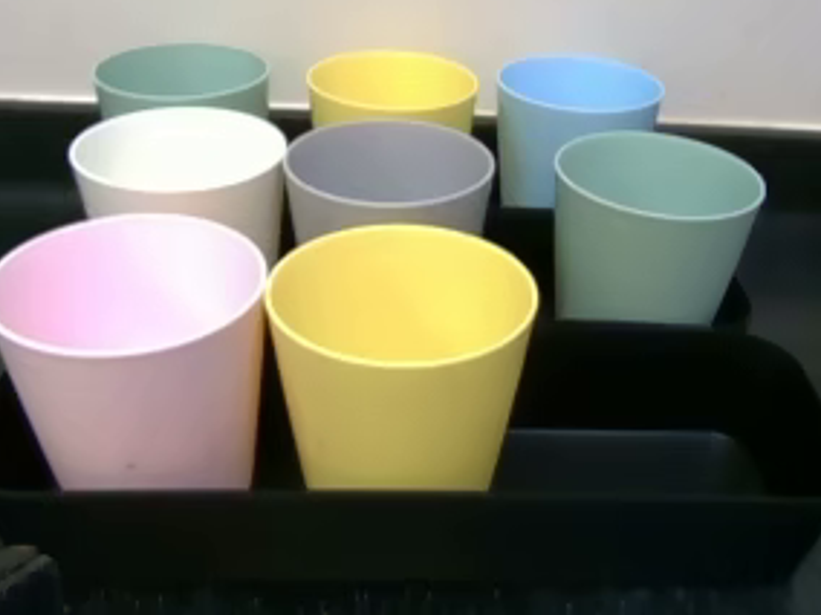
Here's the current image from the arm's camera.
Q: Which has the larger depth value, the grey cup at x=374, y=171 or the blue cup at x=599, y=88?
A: The blue cup
